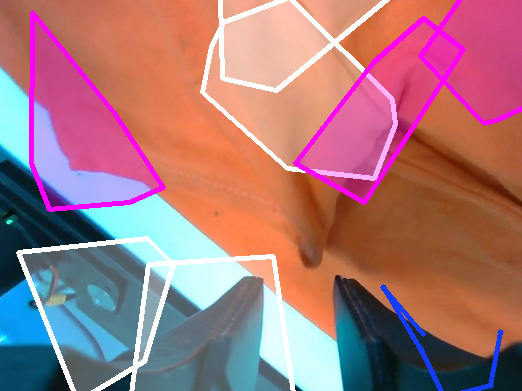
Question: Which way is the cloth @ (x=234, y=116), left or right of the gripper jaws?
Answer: left

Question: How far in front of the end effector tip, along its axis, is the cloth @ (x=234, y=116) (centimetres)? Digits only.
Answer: 4.0

